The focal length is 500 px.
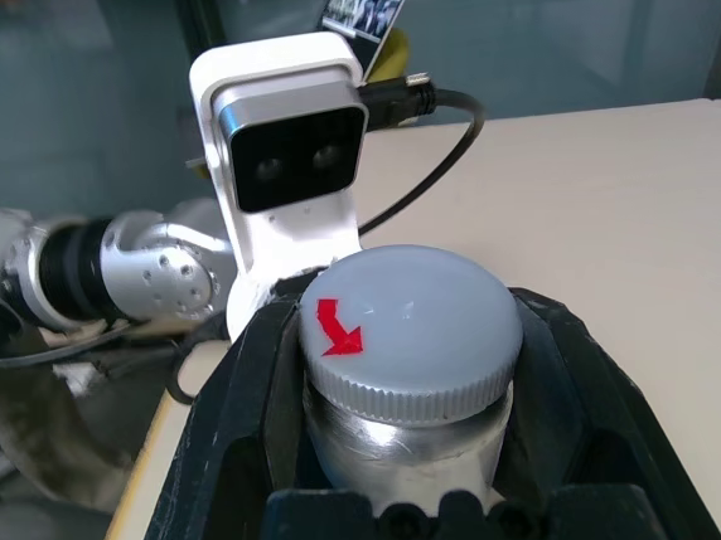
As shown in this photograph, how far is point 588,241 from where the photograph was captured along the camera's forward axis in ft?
1.475

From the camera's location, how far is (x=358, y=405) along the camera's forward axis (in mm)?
100

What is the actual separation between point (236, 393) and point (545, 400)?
59 mm

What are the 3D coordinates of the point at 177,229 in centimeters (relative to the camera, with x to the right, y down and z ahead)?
(-9.1, -2.0, 25.0)

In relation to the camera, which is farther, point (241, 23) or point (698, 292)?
point (241, 23)

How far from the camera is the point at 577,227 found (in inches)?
18.55

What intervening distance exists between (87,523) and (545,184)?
0.582 m

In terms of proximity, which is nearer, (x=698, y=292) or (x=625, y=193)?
(x=698, y=292)

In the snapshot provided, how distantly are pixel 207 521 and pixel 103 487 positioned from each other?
1.043 meters

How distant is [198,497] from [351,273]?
6.6 cm

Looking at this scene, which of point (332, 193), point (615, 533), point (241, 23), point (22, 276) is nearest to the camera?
point (615, 533)

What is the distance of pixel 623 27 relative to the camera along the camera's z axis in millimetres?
1070

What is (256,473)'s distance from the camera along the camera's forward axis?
80 mm

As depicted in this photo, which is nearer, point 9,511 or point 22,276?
point 22,276

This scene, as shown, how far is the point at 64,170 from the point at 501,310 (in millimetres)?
1359

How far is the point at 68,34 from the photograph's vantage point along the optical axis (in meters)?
1.057

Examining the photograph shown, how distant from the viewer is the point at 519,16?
3.398ft

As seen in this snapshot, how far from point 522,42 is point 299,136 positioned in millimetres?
1076

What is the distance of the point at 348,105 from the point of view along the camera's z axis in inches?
6.02

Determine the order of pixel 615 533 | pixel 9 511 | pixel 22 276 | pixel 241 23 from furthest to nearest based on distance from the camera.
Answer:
pixel 241 23, pixel 9 511, pixel 22 276, pixel 615 533

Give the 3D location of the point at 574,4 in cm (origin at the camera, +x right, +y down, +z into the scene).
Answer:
(44.1, -54.9, 103.1)

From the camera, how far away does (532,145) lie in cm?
65.2

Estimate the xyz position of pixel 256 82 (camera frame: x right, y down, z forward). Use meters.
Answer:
(-0.032, -0.058, 0.155)
